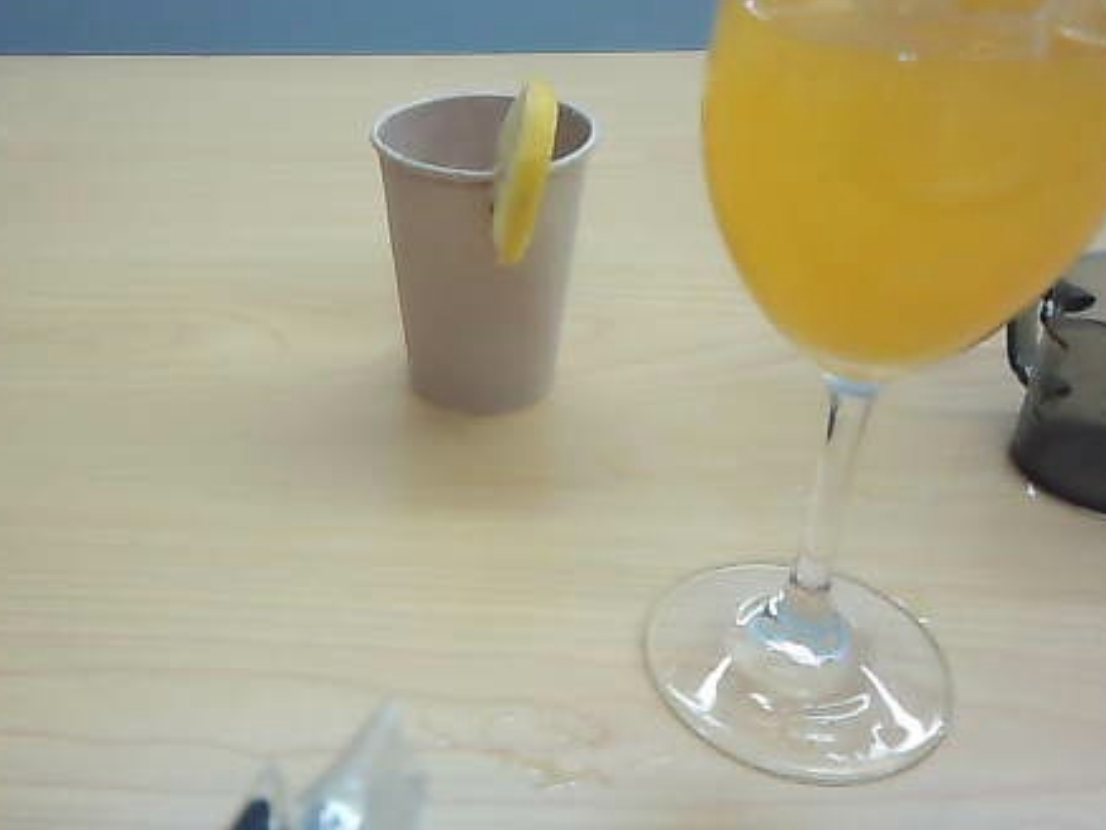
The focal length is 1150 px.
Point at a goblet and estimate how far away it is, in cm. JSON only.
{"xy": [904, 284], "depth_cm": 20.2}
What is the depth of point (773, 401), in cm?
39.6
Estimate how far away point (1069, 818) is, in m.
0.253
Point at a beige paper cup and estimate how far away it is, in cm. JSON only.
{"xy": [479, 259], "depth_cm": 35.4}
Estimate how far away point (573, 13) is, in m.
0.748
